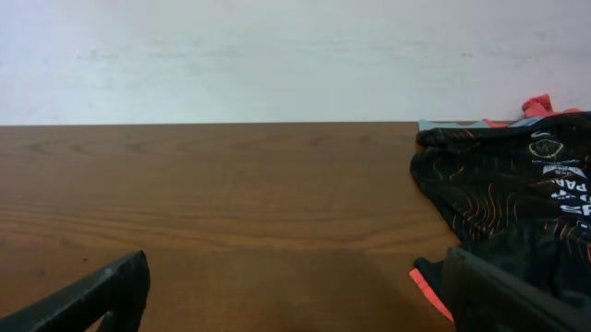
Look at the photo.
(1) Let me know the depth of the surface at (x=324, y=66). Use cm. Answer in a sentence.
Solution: The z-distance from the camera to the surface at (x=324, y=66) is 55.2 cm.
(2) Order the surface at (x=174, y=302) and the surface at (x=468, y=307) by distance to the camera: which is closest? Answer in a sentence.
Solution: When the surface at (x=174, y=302) and the surface at (x=468, y=307) are compared by distance to the camera, the closer is the surface at (x=468, y=307).
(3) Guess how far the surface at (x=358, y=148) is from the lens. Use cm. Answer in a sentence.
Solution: The surface at (x=358, y=148) appears at a camera distance of 50.3 cm.
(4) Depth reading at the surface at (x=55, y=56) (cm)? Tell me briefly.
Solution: The scene depth at the surface at (x=55, y=56) is 57.2 cm.
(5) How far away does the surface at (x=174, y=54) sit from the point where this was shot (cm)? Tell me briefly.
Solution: The depth of the surface at (x=174, y=54) is 55.5 cm.
